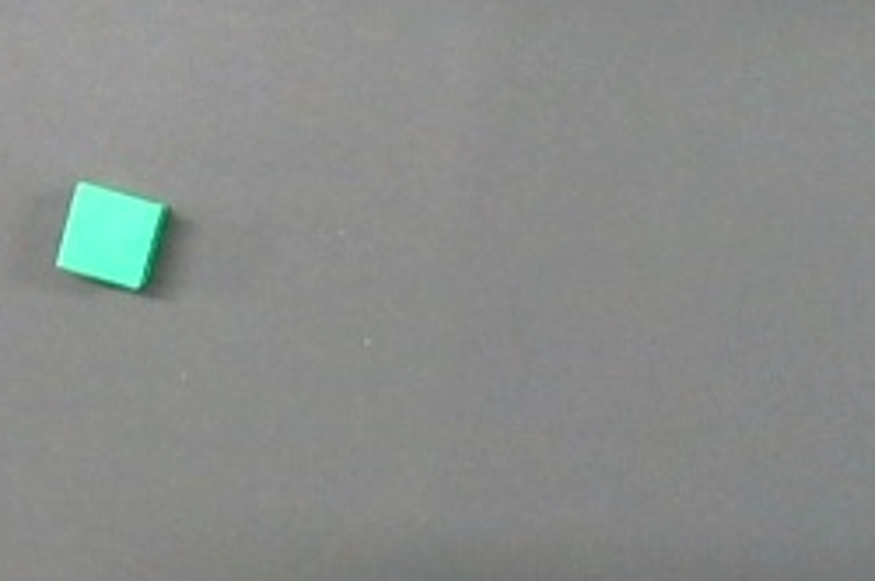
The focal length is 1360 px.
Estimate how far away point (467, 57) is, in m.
0.564
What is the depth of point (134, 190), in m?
0.578
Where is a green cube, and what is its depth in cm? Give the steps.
Position in the image: (110, 243)
Opposite edges: (68, 224), (156, 249)
Size in the image = √((156 − 68)² + (249 − 224)²) = 91 px
True size ≈ 3.7 cm
Depth = focal length × true size / size in the image = 1360 × 3.7 / 91 = 55.3 cm
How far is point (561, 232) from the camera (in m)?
0.575
